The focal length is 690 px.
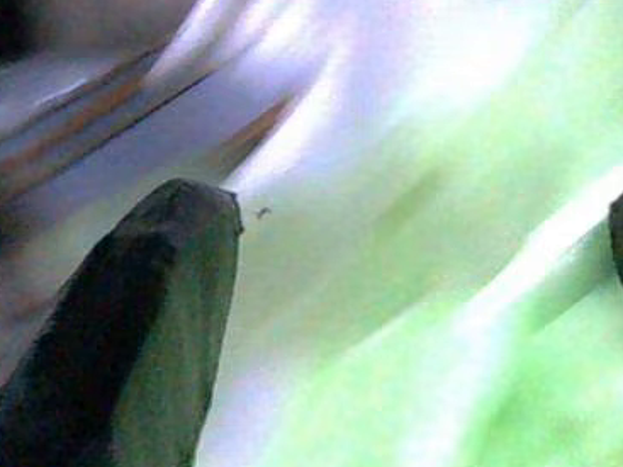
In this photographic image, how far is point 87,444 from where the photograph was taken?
6.1 centimetres

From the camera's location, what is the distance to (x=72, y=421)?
6.2 cm

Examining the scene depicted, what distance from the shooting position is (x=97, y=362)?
0.214 feet

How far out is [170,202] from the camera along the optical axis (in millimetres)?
91

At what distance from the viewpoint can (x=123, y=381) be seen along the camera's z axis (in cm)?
6.4

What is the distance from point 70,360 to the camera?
0.215ft
